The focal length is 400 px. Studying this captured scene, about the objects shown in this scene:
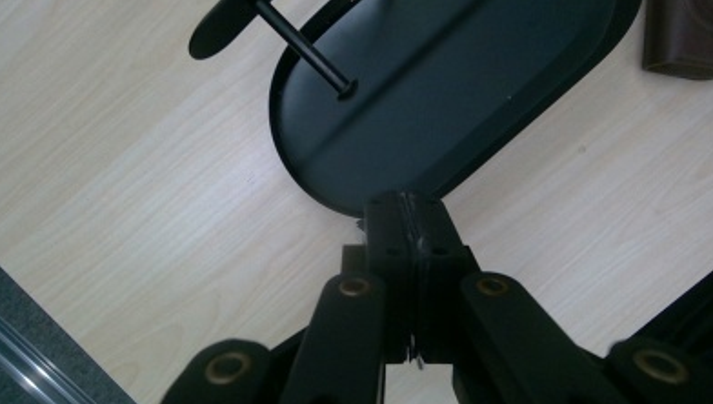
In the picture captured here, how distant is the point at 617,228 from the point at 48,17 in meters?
0.463

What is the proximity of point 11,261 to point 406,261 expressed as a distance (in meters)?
0.361

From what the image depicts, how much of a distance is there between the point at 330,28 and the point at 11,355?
49.85 inches

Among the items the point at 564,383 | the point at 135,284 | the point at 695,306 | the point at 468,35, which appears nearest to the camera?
the point at 564,383

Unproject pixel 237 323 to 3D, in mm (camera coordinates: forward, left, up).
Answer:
(318, 95, -97)

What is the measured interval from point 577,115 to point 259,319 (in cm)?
29.8

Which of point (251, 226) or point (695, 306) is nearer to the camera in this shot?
point (251, 226)

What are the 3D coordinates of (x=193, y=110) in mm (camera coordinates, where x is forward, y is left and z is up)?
(298, 123, 69)

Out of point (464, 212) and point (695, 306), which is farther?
point (695, 306)

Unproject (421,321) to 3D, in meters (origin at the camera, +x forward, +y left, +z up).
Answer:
(0.083, -0.014, -0.025)

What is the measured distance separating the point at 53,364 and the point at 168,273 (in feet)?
3.430

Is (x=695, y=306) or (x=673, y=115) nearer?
(x=673, y=115)

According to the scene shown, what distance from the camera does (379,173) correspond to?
12.03 inches

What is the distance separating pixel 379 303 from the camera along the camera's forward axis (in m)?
0.069

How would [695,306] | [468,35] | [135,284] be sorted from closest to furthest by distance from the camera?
[468,35] < [135,284] < [695,306]

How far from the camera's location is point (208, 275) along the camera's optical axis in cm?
31.3

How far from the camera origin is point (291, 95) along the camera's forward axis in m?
0.295

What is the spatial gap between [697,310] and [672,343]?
37 mm

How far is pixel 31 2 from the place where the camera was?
28.7 centimetres

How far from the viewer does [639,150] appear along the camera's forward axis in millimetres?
307

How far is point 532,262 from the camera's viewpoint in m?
0.316

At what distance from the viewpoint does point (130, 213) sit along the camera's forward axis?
30.7 centimetres

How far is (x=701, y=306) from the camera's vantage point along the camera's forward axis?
1.147 feet
